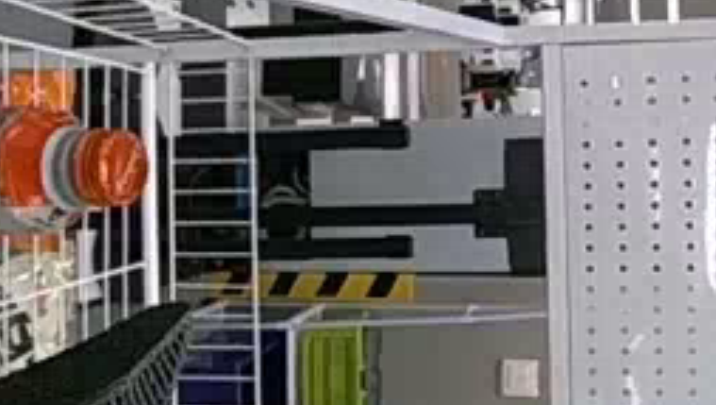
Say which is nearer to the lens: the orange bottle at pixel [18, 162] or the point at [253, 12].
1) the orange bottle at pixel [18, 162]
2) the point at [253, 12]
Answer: 1
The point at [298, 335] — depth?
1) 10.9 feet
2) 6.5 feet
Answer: 2
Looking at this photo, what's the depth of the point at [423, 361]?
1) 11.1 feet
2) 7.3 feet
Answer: 2
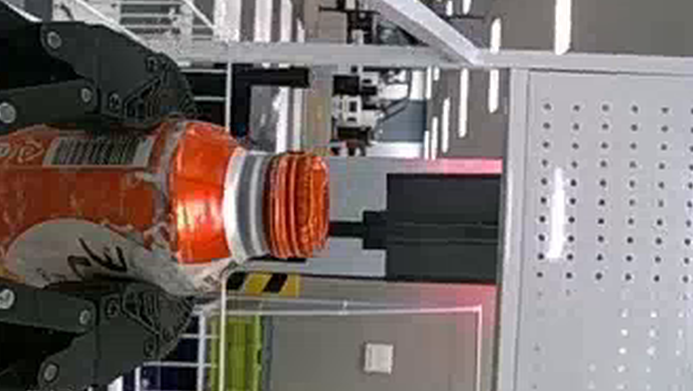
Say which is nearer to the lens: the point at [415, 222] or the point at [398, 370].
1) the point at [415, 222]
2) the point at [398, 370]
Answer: 1
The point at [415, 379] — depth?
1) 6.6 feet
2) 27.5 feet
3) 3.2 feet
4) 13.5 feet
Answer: 1
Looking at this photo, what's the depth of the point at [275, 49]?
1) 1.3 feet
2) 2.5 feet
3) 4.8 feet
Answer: 1
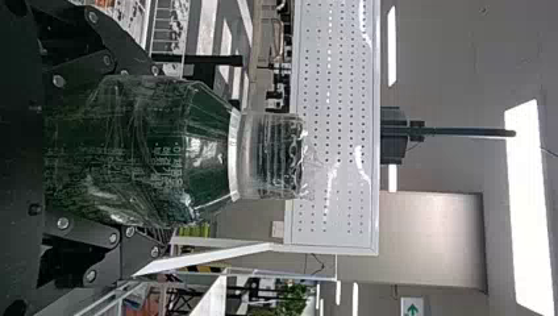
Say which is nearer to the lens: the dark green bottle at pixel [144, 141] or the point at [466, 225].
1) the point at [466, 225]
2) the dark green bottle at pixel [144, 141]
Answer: 2
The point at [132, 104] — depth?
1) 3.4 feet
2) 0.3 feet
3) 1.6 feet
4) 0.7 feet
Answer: 2
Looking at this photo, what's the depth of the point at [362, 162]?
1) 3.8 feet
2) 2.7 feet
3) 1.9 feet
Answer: 3
